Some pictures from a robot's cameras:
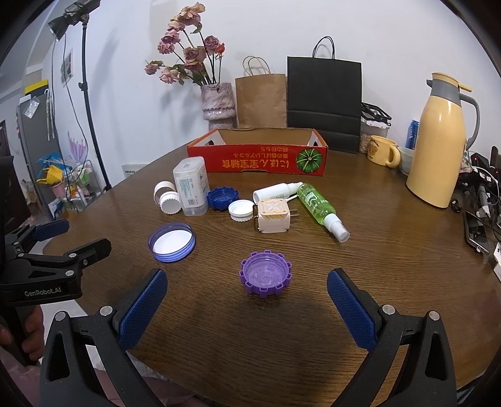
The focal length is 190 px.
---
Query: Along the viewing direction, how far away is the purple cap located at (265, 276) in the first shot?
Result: 0.189 m
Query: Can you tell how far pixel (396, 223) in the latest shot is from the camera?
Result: 0.255 m
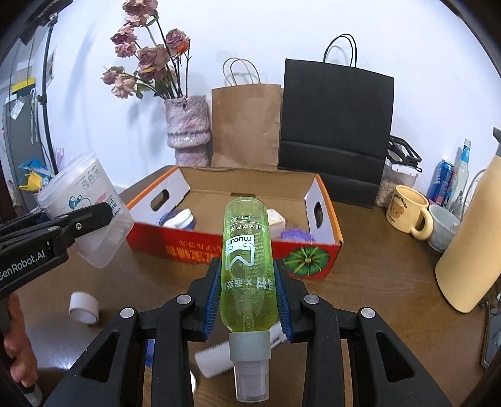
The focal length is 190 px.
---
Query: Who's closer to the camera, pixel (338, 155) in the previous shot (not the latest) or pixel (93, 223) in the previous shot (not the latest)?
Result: pixel (93, 223) in the previous shot (not the latest)
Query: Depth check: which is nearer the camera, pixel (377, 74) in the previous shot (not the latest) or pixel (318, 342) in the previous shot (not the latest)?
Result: pixel (318, 342) in the previous shot (not the latest)
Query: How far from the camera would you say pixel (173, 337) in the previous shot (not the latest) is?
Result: 0.146 m
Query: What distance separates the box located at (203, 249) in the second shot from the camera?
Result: 0.242 m
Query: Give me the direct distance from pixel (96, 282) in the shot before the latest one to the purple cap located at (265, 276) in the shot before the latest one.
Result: 0.232 m
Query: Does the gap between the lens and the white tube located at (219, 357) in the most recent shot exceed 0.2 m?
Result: no
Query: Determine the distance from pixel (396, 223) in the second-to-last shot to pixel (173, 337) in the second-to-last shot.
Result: 0.357 m
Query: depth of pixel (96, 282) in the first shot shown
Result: 0.192 m
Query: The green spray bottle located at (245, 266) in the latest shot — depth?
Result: 0.099 m
